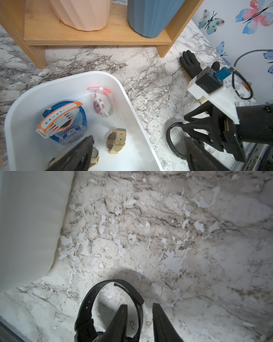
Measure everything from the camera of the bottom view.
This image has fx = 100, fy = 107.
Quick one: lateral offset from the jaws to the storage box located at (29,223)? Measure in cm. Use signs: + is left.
+10.6
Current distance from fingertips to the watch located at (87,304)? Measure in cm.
6.3
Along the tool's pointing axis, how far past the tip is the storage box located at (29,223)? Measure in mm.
34
